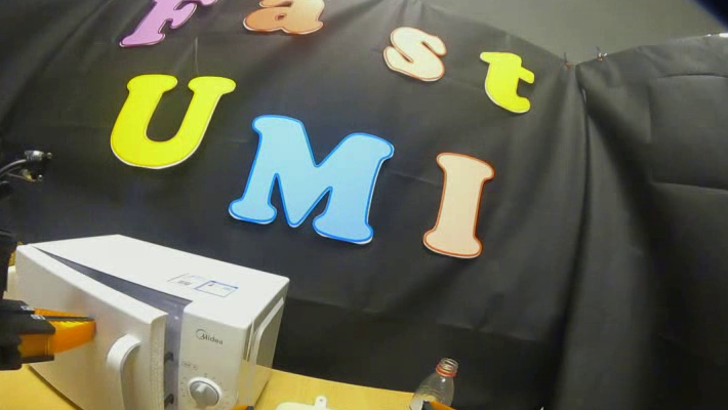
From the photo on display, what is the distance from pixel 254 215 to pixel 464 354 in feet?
2.19

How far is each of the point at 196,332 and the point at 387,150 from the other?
2.153 ft

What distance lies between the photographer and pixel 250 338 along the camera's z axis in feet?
1.07

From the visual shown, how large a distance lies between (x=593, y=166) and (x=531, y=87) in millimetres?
362

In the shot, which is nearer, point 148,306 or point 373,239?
point 148,306

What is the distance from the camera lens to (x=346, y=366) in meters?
0.71

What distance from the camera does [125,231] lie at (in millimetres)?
690

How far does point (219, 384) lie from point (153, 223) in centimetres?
58.7

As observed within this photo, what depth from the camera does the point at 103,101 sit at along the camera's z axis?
0.73 m

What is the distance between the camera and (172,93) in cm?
77.6

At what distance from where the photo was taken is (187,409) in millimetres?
284

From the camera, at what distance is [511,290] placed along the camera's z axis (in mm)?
784

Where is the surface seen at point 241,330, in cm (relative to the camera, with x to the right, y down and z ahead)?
(-12.7, 14.3, 29.8)

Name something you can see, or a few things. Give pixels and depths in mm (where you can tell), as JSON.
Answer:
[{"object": "white microwave", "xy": [163, 292], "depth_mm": 311}, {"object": "curved white handle", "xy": [124, 384]}]

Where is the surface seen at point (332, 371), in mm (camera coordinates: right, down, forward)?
(-73, 462, 709)

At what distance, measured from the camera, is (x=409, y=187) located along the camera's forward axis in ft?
2.69
